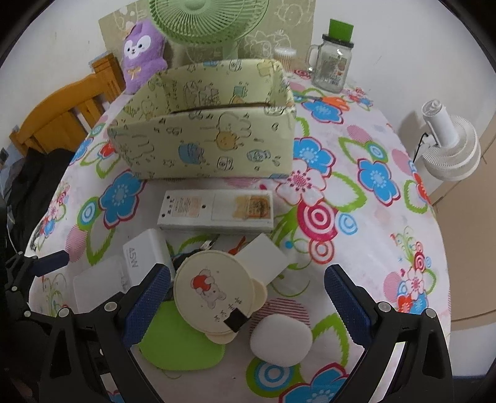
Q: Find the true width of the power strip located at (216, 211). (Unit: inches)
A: Close to 1.8 in.
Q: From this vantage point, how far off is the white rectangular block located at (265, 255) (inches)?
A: Around 6.5 in.
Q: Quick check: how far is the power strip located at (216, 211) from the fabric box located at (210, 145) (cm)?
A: ~6.6 cm
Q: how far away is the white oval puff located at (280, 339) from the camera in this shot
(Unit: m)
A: The depth is 0.136 m.
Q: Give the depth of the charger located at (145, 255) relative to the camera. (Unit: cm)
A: Roughly 16.1 cm from the viewpoint.
